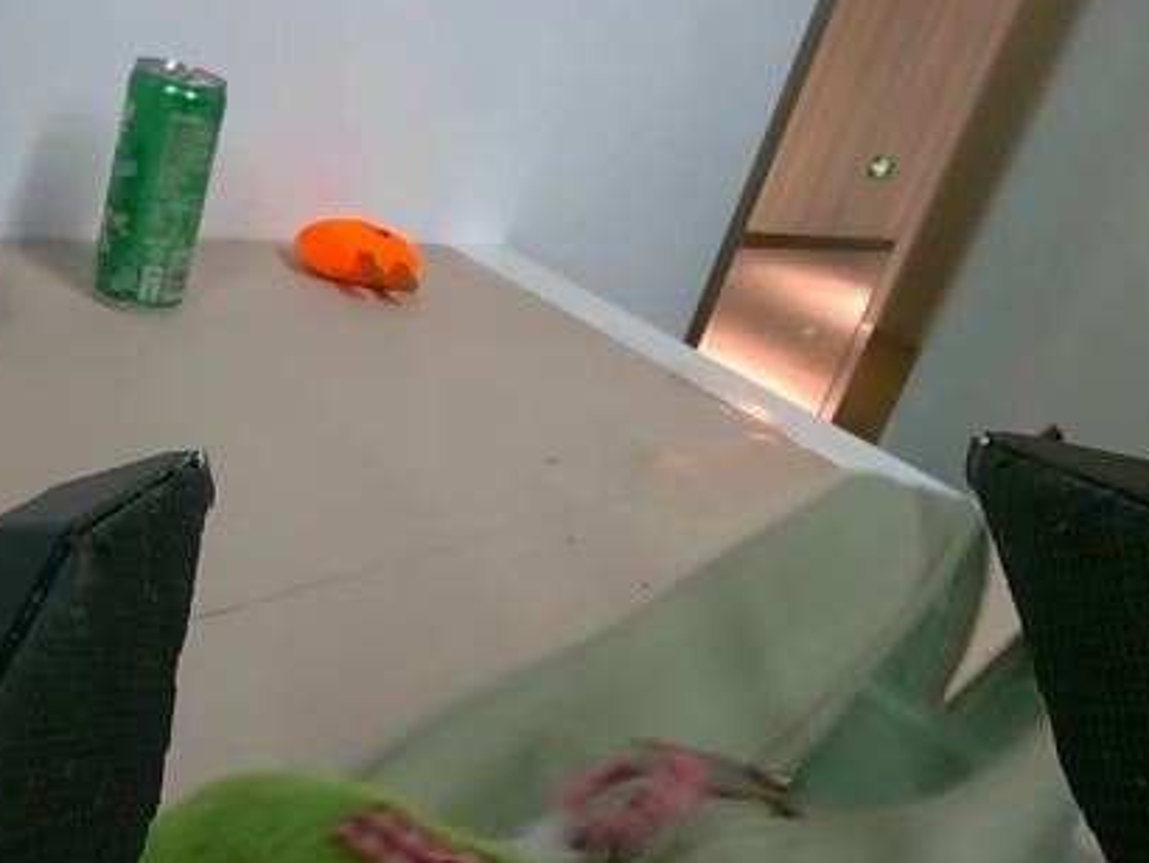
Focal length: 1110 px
For the can, the width is 5.4 cm.
The longest side of the can is approximately 14.1 cm.
The camera is separated from the can by 60.6 cm.
